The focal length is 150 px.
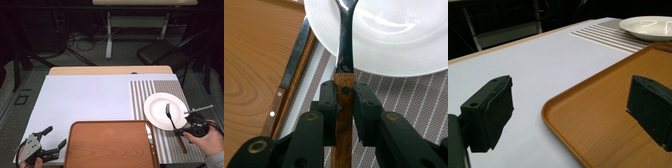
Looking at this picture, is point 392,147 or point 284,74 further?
point 284,74

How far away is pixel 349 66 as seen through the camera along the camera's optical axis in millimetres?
95

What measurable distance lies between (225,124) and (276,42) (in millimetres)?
142

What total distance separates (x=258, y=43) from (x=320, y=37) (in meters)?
0.111

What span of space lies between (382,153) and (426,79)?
13.7 centimetres

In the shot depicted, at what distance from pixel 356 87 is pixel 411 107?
11.2 cm

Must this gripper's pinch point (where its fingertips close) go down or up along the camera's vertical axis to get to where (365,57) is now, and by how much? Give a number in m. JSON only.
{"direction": "up", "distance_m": 0.035}

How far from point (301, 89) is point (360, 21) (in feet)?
0.374

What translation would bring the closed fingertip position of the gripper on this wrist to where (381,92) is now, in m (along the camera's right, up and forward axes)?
(0.049, -0.004, 0.070)

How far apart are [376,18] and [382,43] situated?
3.6cm

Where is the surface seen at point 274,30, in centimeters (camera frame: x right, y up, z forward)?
(-8.9, 7.8, 21.7)

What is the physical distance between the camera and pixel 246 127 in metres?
0.209

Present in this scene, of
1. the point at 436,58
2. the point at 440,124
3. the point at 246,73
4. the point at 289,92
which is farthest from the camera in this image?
the point at 246,73

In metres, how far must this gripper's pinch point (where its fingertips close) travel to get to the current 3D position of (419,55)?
0.092

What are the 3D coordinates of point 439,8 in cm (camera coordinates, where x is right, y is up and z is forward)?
(11.6, 8.5, 17.3)

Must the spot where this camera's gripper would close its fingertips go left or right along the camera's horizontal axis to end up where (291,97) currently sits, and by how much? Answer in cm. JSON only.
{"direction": "left", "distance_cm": 6.3}

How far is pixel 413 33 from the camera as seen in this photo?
6.89 inches

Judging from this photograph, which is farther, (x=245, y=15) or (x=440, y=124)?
(x=245, y=15)

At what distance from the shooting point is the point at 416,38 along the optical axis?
0.552ft

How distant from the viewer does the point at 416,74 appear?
0.473ft

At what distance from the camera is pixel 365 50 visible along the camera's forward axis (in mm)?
165

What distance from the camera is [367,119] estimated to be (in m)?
0.075

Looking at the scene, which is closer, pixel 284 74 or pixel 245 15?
pixel 284 74

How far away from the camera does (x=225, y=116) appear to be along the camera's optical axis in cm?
21.8

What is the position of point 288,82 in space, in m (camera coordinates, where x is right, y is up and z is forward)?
(-0.062, 0.002, 0.198)

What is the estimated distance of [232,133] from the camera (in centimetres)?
21.3

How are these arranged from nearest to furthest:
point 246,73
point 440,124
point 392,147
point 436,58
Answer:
point 392,147 < point 436,58 < point 440,124 < point 246,73
